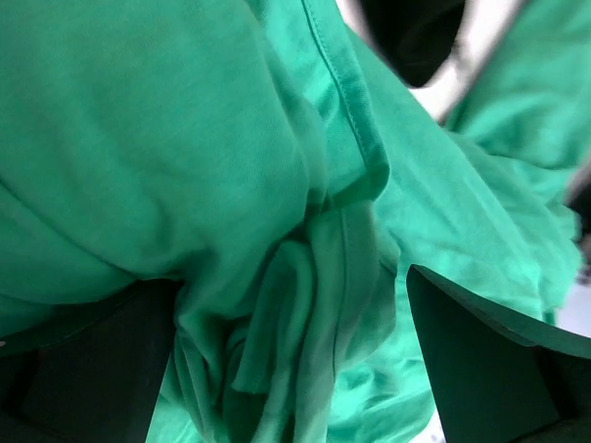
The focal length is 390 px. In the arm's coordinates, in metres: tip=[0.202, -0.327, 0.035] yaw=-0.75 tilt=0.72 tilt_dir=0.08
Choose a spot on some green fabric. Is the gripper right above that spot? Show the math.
Green fabric: pixel (210, 138)
Spot straight below the gripper: (294, 274)
Error right in the image ≈ -0.033 m
Error up in the image ≈ 0.056 m
Image right, in the arm's axes = (cos(yaw), sin(yaw)) = (cos(-0.75), sin(-0.75)) = (0.732, -0.682)
Image up, in the arm's axes = (-sin(yaw), cos(yaw)) = (0.682, 0.732)
Move = error right × image right + error up × image up = -0.033 × (0.732, -0.682) + 0.056 × (0.682, 0.732) = (0.014, 0.063) m
Target = tip + move = (0.202, -0.327) + (0.014, 0.063) = (0.216, -0.264) m
Length of the move = √(0.014² + 0.063²) = 0.065 m
Lined up (within 0.02 m)? 0.065 ≥ 0.02, so no
